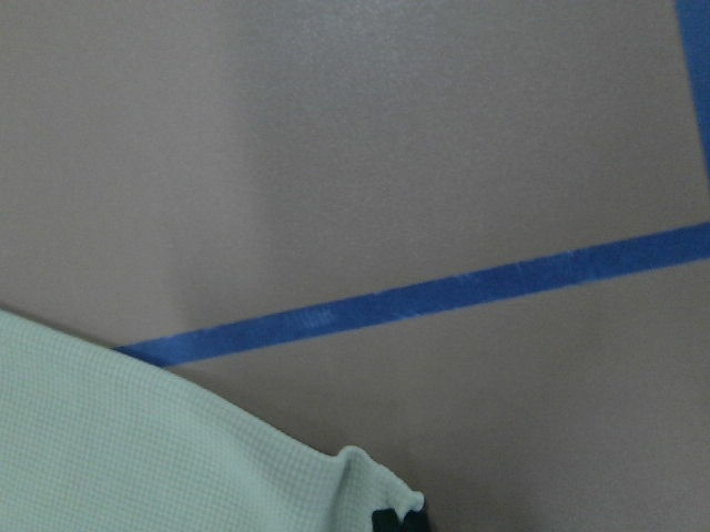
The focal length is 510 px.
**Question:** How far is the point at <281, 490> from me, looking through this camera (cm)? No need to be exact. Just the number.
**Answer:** 16

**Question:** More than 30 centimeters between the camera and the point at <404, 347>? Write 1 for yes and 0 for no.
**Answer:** 0

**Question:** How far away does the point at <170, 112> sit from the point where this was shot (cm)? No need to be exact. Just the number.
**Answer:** 16

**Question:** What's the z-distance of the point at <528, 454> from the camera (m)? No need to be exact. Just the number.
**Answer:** 0.16

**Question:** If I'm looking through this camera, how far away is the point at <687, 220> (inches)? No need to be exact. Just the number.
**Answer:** 6

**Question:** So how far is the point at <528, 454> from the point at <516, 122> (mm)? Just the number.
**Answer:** 100

